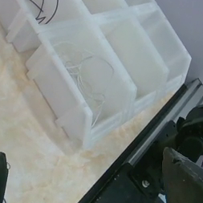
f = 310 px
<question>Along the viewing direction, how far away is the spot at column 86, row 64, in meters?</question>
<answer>Its depth is about 0.571 m.</answer>
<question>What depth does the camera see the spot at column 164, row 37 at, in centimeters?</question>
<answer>72.1 cm or so.</answer>
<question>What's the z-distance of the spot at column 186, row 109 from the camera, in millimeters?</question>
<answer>761 mm or so.</answer>
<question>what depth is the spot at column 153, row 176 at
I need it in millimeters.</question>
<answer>579 mm, roughly.</answer>
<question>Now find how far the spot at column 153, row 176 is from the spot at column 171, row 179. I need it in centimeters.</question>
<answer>Just about 46.2 cm.</answer>
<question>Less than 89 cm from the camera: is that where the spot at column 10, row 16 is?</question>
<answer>Yes</answer>
